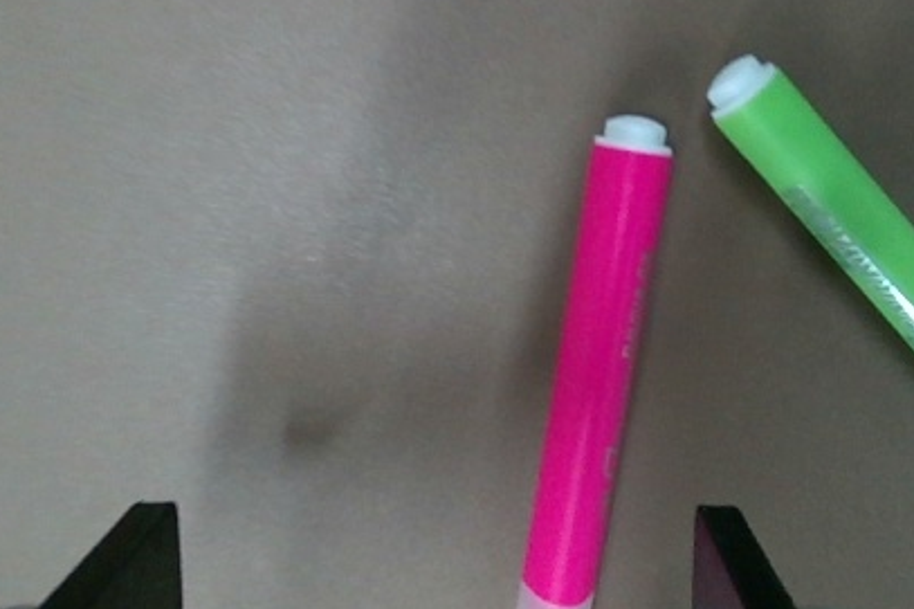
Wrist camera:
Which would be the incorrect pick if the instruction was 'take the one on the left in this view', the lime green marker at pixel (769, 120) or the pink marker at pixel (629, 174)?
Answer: the lime green marker
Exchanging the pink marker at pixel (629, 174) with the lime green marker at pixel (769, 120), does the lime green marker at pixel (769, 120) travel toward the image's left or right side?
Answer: left
